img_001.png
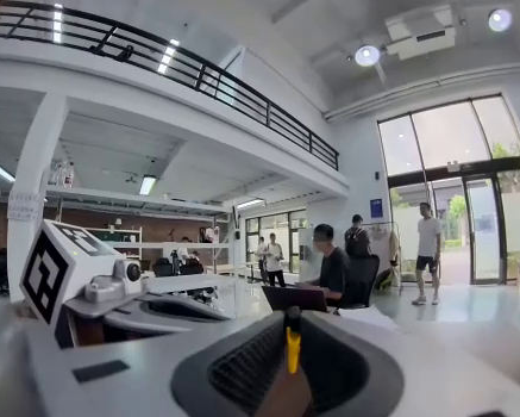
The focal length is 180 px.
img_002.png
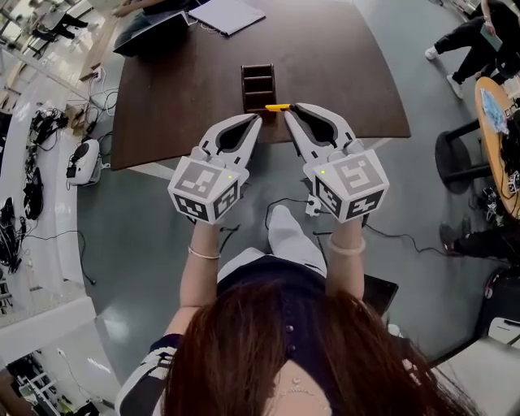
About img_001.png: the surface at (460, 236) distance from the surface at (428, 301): 1.7 m
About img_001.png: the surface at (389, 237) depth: 3.0 m
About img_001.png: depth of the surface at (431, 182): 2.8 m
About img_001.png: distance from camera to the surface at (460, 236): 2.3 m
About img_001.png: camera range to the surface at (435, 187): 2.8 m
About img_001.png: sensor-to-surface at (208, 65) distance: 2.1 m
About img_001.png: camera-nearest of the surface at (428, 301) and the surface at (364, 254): the surface at (364, 254)
